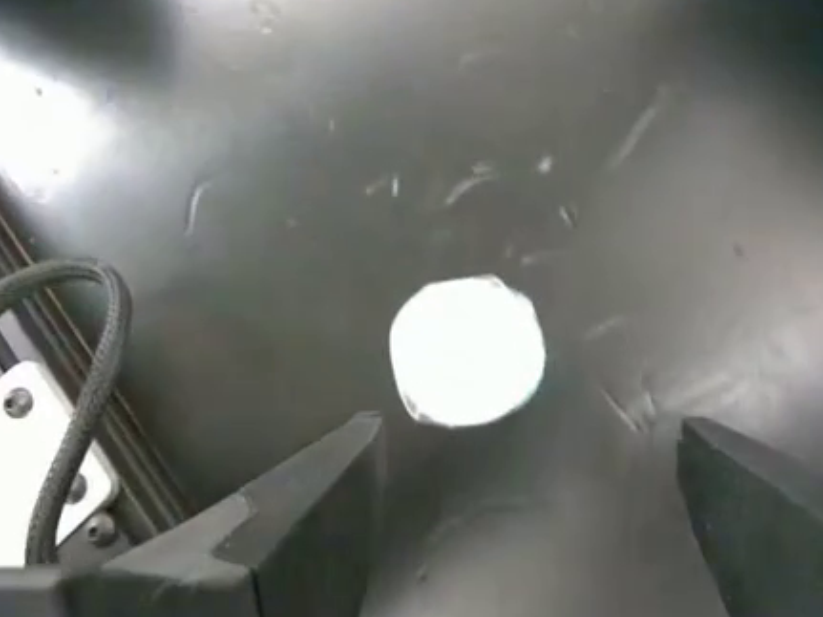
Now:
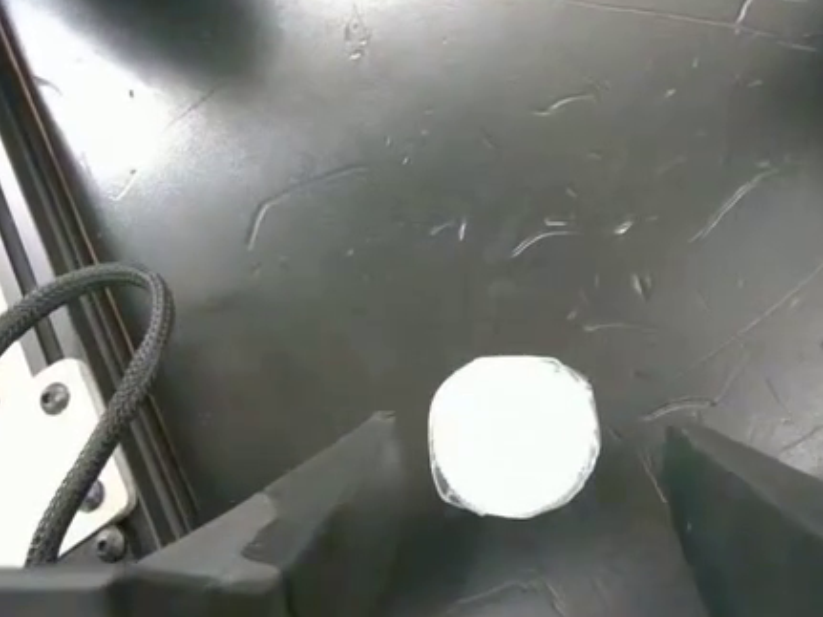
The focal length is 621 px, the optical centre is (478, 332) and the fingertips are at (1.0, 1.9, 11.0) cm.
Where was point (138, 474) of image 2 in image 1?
[117, 462]
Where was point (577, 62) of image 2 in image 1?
[479, 13]
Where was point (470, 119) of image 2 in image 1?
[387, 80]
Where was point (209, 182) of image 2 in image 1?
[136, 172]
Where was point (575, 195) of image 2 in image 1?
[496, 142]
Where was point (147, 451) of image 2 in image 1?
[122, 441]
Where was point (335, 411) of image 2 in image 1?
[298, 374]
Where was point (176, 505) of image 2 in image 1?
[159, 486]
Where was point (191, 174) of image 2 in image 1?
[117, 167]
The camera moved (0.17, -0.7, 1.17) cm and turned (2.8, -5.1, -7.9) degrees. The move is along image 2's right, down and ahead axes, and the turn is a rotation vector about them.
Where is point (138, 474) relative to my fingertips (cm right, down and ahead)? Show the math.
In image 1: (117, 462)
Lens distortion: small
With the camera's turn undone = (117, 462) rotated by (-2.8, 5.1, 7.9) degrees = (169, 442)
Parallax in y = 442 - 474 = -32 px
Pixels from centre = 442 - 332 = 110 px
Depth = (focal length * move down - pixels from centre * move ahead) / parallax = (621 * (-0.7) - 110 * 1.17) / (-32) = (-434.7 - 128.7) / (-32) = -563.4 / (-32) = 17.6 cm
Right of the camera ~ -9.8 cm
Down from the camera ~ 4.1 cm
Offset = (right, down, depth) - fingertips = (-9.8, 4.1, 17.6) - (1.0, 1.9, 11.0) = (-10.8, 2.2, 6.6) cm
If I closed now, would that point be between the fingertips? no
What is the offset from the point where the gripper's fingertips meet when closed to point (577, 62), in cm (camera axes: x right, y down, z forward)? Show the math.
In image 1: (479, 13)
Lens distortion: small
With the camera's turn undone = (479, 13) rotated by (-2.8, 5.1, 7.9) degrees = (575, 55)
Parallax in y = 55 - 62 = -7 px, too small to triangulate
Depth ~ 17.3 cm
Right of the camera = (x - centre x) * depth / focal length = (577 - 478) * 17.3 / 621 = 2.8 cm
Down from the camera = (y - centre y) * depth / focal length = (62 - 332) * 17.3 / 621 = -7.5 cm
Offset = (right, down, depth) - fingertips = (2.8, -7.5, 17.3) - (1.0, 1.9, 11.0) = (1.8, -9.4, 6.3) cm
If I closed now, would that point be between the fingertips? no
